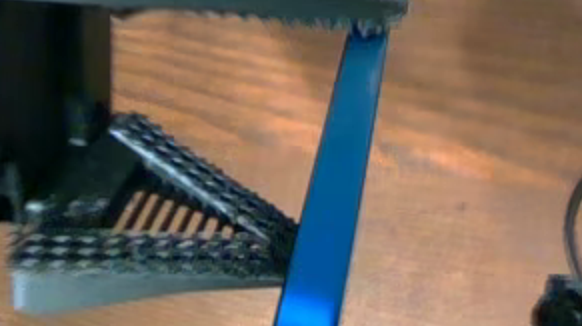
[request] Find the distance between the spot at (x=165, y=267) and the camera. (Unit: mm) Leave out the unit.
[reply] 166
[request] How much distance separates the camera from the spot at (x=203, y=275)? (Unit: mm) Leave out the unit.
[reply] 166
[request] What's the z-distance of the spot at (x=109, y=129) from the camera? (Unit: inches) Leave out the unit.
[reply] 7.8
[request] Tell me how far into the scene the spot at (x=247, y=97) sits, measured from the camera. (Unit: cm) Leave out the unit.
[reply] 39.8
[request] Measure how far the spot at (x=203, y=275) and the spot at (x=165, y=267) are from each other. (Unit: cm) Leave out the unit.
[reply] 1.0
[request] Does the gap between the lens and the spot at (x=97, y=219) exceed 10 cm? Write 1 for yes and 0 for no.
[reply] 1
